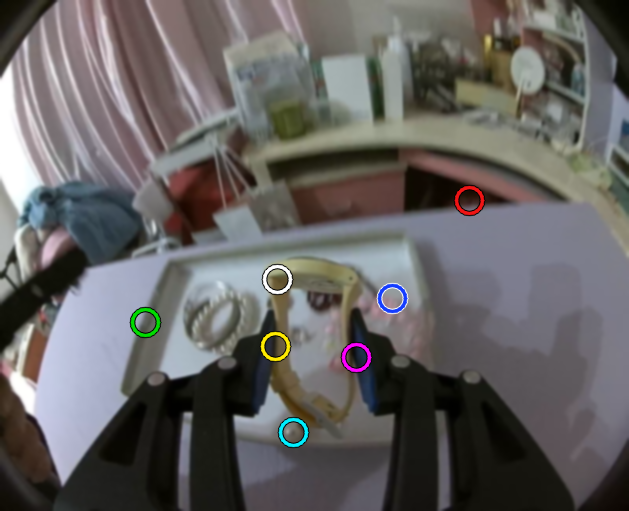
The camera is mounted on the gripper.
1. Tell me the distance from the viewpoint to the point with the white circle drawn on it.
11.8 cm
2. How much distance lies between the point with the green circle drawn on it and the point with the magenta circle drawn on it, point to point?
25.5 cm
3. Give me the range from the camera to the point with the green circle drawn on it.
22.7 cm
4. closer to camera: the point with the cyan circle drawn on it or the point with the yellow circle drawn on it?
the point with the yellow circle drawn on it
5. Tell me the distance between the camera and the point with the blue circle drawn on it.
21.1 cm
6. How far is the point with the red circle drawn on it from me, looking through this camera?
72.0 cm
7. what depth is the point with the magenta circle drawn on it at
9.5 cm
